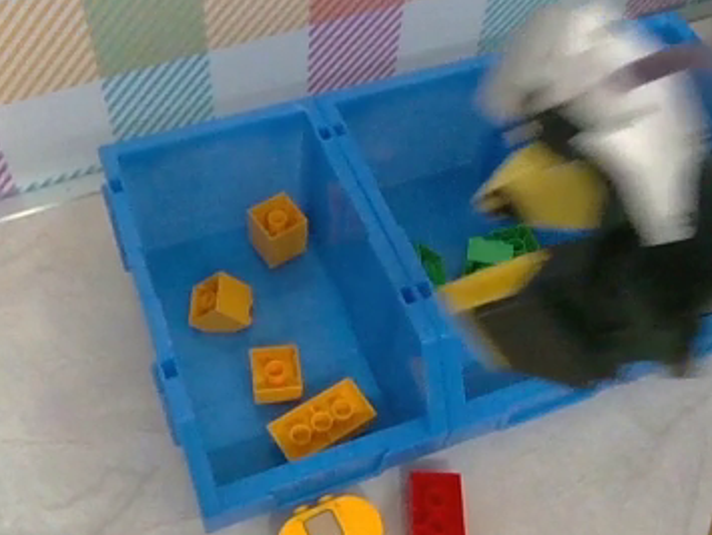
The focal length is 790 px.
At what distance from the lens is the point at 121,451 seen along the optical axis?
51.0 cm

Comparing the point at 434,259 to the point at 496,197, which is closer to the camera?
the point at 496,197

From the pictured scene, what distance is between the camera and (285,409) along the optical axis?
0.535 metres

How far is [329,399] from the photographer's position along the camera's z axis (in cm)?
51.5

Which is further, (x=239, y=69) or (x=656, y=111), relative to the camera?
(x=239, y=69)

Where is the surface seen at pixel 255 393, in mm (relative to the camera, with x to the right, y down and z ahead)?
(-66, 82, 517)

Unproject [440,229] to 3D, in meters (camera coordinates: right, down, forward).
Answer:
(0.066, -0.031, 0.629)

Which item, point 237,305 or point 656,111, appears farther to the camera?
point 237,305

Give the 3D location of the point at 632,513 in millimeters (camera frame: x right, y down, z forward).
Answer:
(175, 156, 518)

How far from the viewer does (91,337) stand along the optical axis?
55.4 centimetres

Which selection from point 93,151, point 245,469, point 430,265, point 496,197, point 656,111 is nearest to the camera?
point 656,111

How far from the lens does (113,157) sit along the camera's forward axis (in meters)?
0.503

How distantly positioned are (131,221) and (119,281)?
0.118 meters

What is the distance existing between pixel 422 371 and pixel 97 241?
11.36 inches

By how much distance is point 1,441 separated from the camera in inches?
19.91

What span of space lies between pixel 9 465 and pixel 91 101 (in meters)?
0.278

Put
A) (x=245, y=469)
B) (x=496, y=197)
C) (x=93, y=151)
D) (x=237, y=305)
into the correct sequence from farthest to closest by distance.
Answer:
(x=93, y=151)
(x=237, y=305)
(x=245, y=469)
(x=496, y=197)

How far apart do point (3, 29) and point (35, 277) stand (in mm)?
182

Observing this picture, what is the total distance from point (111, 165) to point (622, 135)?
13.61 inches

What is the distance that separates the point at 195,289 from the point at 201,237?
5.5cm

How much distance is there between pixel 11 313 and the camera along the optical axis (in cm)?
55.8

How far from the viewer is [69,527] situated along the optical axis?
0.481m

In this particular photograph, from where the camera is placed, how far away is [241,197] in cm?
58.5
